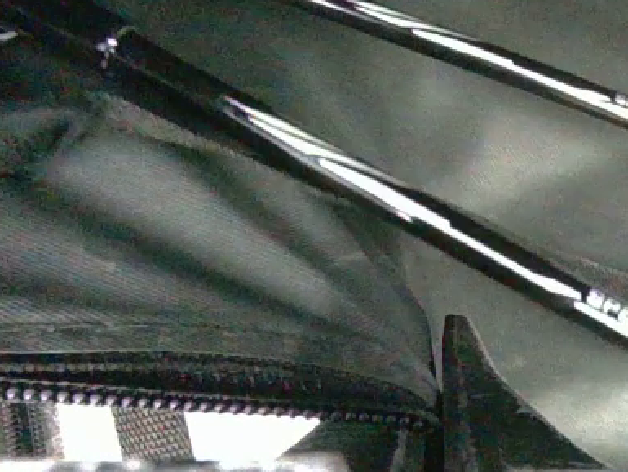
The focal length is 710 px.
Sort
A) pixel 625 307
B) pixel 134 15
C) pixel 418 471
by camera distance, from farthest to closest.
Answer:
pixel 134 15 → pixel 625 307 → pixel 418 471

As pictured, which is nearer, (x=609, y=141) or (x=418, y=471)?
(x=418, y=471)

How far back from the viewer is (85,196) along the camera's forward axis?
201 mm

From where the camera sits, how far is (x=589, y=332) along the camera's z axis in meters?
0.187

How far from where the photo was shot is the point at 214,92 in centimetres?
20.2

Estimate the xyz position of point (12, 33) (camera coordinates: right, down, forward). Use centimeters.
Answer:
(-7.7, -5.2, 20.1)

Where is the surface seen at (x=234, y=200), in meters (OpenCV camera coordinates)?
(-0.021, -0.010, 0.201)

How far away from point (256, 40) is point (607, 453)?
152mm

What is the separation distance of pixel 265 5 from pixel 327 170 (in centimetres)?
4.8

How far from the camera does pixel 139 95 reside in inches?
8.03

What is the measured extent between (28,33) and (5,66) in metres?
0.011

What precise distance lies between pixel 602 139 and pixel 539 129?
1.8cm

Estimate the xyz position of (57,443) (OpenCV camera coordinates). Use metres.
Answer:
(-0.067, 0.056, 0.203)

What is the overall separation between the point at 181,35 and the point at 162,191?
4.3 cm

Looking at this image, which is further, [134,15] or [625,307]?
[134,15]

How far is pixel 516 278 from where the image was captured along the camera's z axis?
19.0cm

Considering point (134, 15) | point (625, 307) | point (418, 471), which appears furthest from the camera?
point (134, 15)

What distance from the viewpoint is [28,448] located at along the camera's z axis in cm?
20.3

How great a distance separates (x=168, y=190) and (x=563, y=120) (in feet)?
0.361

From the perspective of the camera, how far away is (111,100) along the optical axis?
0.674ft

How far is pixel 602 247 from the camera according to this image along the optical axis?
186 millimetres

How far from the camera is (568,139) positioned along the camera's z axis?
7.43 inches

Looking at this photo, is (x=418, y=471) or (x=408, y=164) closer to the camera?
(x=418, y=471)
